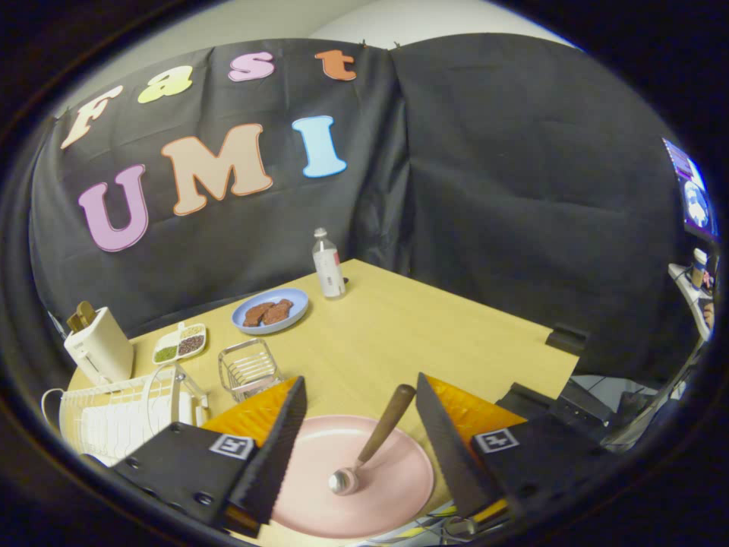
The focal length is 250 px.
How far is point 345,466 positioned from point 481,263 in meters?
0.94

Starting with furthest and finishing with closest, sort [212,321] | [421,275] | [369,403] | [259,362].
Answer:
[421,275], [212,321], [259,362], [369,403]

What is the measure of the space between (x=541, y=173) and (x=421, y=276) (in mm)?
820

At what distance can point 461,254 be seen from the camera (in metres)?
1.01

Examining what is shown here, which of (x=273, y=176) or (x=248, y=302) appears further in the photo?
(x=273, y=176)

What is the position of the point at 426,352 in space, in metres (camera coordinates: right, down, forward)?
(0.111, 0.161, 0.414)

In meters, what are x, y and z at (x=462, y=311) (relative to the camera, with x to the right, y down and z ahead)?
(0.218, 0.095, 0.515)

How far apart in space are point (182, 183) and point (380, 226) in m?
0.87

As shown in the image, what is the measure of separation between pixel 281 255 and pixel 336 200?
1.119ft

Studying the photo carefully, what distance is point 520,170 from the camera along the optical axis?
2.174ft

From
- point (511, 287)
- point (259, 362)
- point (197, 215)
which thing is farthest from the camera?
point (511, 287)

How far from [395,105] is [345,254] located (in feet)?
2.94

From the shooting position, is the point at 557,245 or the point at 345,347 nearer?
the point at 345,347

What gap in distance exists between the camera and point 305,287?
2.479 ft

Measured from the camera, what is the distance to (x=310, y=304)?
25.60 inches

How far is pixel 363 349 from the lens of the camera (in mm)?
450

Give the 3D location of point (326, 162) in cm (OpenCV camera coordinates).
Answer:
(-15.3, -52.5, 92.9)

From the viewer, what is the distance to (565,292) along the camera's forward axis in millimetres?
657

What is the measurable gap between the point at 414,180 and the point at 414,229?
283 millimetres

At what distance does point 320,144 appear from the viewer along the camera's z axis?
0.89 meters

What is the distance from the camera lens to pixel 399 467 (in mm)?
198

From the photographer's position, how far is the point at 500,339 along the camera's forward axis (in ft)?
1.33
